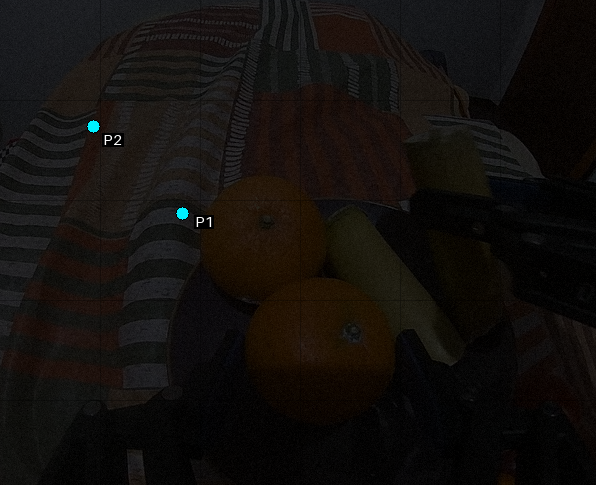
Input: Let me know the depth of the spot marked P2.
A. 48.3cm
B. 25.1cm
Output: B
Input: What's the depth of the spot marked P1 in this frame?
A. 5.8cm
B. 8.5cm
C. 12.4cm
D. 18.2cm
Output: D
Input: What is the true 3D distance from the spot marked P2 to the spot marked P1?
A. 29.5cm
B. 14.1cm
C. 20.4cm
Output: C
